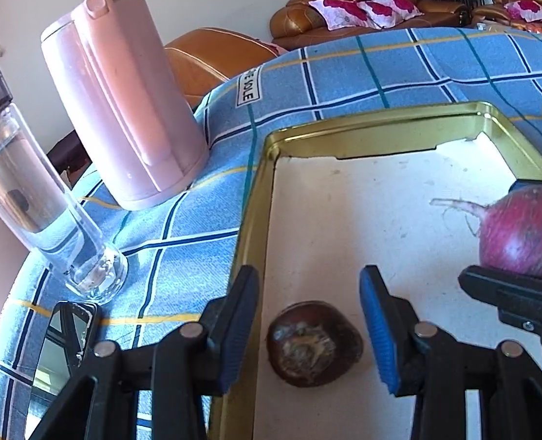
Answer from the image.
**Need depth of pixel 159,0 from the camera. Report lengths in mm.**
1700

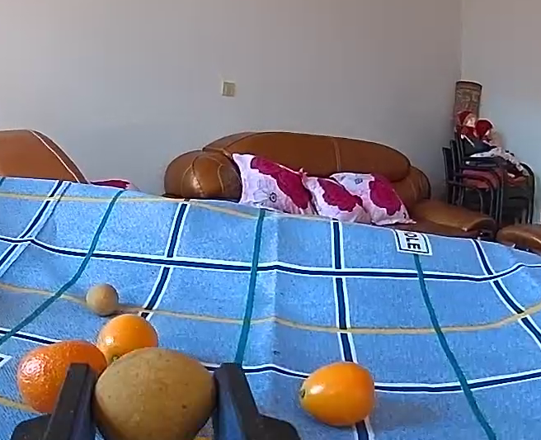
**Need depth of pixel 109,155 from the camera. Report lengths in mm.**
2711

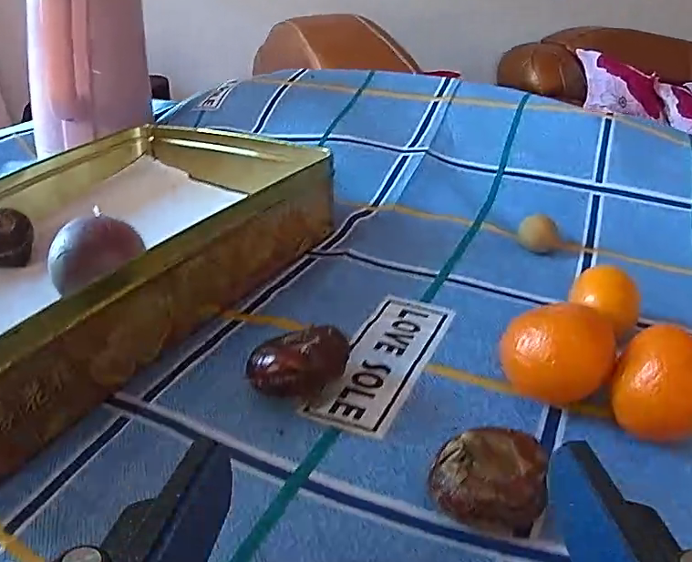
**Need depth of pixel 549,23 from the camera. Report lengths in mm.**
2579

